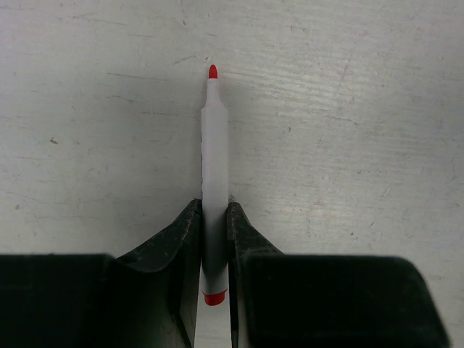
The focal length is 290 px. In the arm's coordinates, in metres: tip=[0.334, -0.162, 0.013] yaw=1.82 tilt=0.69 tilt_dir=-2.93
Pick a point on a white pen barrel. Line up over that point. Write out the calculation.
White pen barrel: pixel (215, 152)
Spot straight below the gripper: (216, 208)
Offset right in the image ≈ 0.000 m
Offset up in the image ≈ 0.030 m
Image right, in the arm's axes = (cos(yaw), sin(yaw)) = (cos(1.82), sin(1.82)) = (-0.247, 0.969)
Image up, in the arm's axes = (-sin(yaw), cos(yaw)) = (-0.969, -0.247)
Move = offset right · image right + offset up · image up = 0.000 · (-0.247, 0.969) + 0.030 · (-0.969, -0.247) = (-0.029, -0.007) m
Target = tip + move = (0.334, -0.162) + (-0.029, -0.007) = (0.305, -0.169) m
Length of the move = √((-0.029)² + (-0.007)²) = 0.030 m
Already lined up (within 0.02 m)? 0.030 ≥ 0.02, so no
